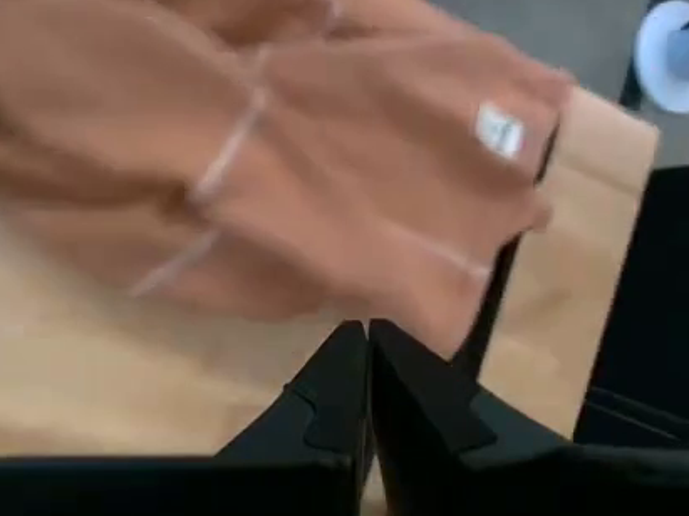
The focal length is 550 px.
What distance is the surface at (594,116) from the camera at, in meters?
It's 0.408 m away.
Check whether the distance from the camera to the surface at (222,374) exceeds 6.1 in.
yes
